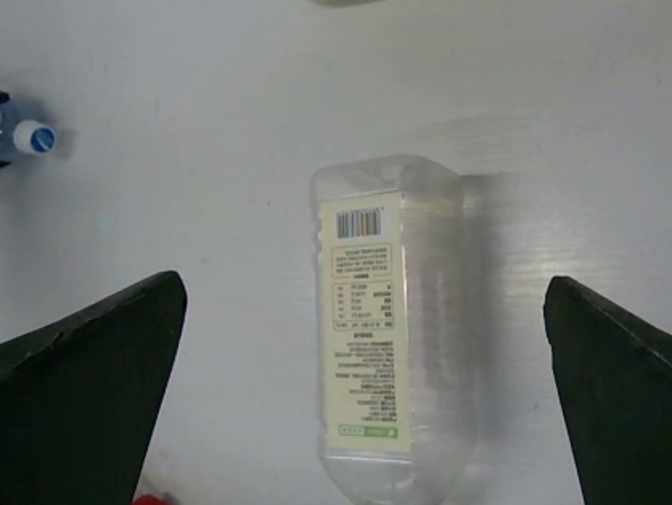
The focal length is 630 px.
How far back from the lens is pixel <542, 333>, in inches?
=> 14.7 inches
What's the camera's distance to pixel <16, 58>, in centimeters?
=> 68.8 centimeters
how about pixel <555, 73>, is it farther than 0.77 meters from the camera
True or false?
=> false
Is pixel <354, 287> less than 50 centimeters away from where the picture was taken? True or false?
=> true
